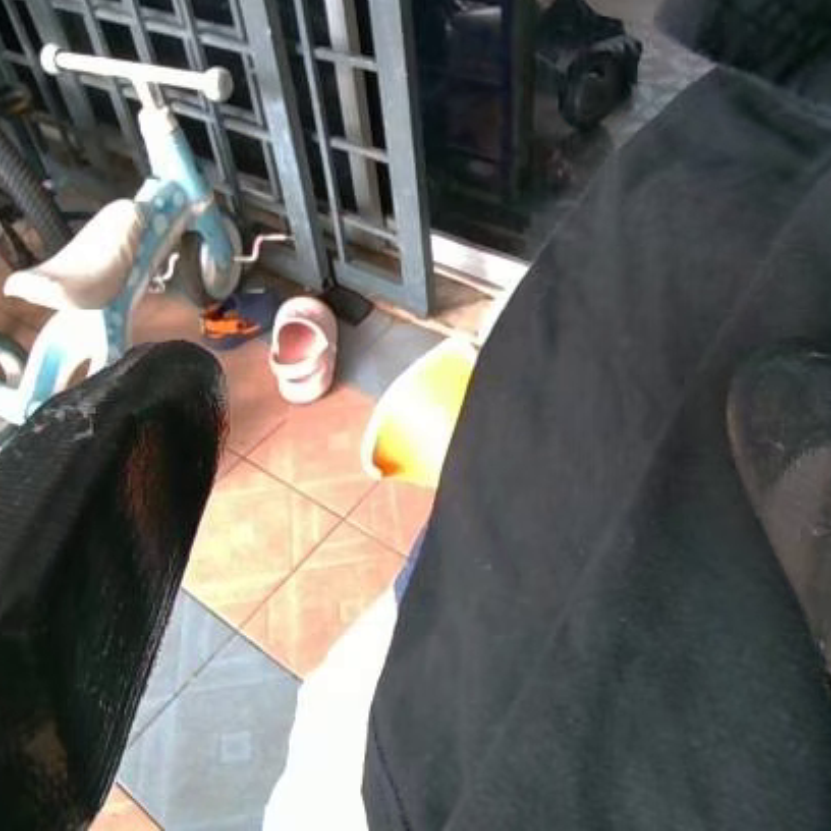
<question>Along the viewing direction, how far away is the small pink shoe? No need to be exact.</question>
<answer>The depth of the small pink shoe is 119 cm.</answer>
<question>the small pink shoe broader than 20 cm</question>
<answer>no</answer>
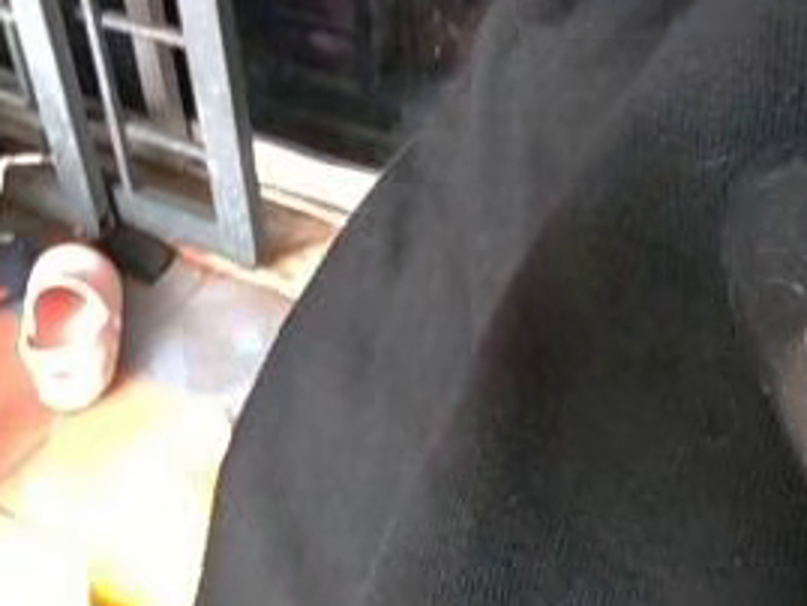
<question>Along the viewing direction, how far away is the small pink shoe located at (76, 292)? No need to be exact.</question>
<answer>The depth of the small pink shoe located at (76, 292) is 115 cm.</answer>
